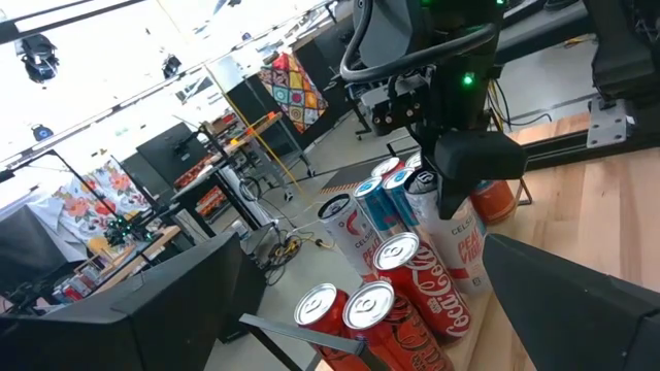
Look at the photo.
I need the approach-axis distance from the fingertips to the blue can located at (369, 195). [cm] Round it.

37

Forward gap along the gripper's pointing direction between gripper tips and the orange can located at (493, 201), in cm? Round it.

34

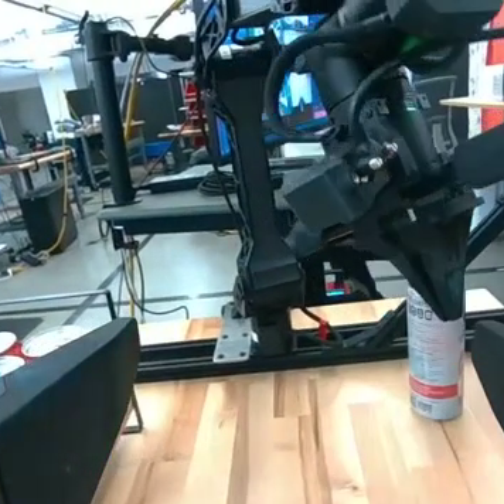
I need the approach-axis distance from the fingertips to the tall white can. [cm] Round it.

31

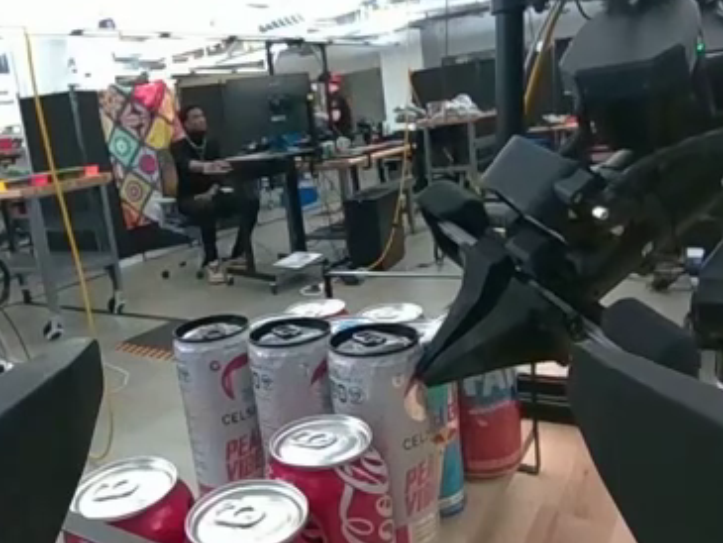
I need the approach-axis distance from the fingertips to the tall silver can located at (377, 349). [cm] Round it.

23

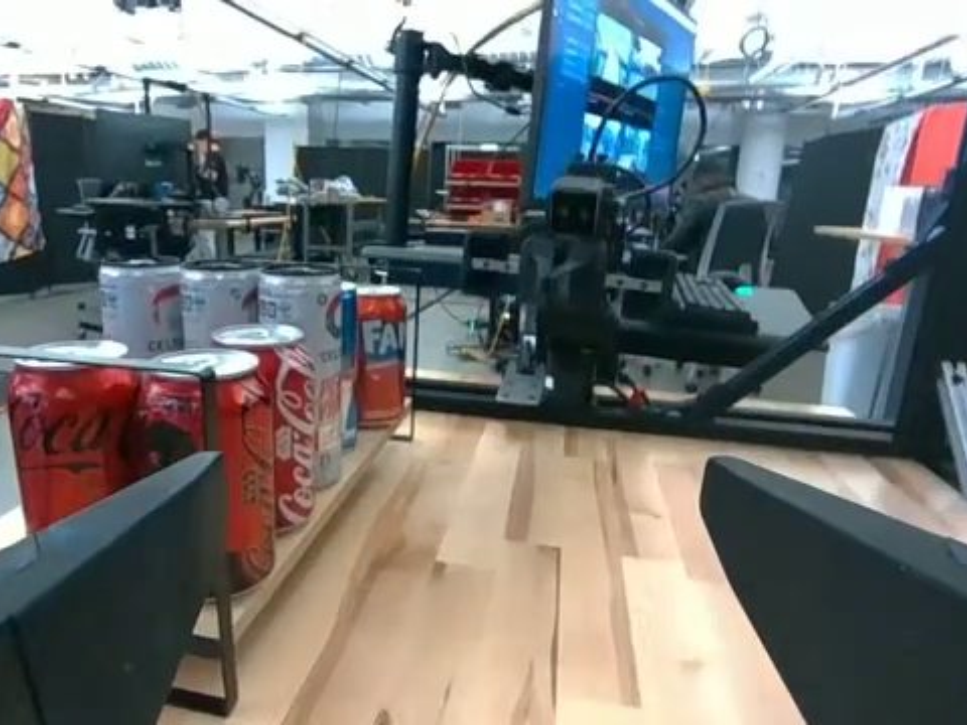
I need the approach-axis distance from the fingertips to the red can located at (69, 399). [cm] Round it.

19

